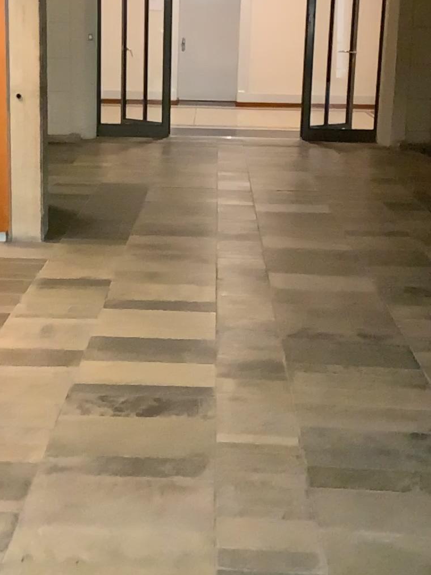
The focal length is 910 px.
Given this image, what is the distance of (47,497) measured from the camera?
2.95m

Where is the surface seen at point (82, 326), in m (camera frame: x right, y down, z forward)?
(-0.65, 0.19, 4.41)

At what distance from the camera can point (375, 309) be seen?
15.8 feet

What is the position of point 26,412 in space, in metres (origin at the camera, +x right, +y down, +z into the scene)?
(-0.73, 0.47, 3.53)

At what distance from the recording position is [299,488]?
3.07m

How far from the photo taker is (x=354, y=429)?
3501mm

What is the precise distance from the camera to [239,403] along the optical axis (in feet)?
12.0

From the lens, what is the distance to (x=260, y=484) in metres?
3.09

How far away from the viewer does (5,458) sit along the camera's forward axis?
125 inches

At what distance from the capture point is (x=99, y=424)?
3.44 metres

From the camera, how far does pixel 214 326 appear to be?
447 cm
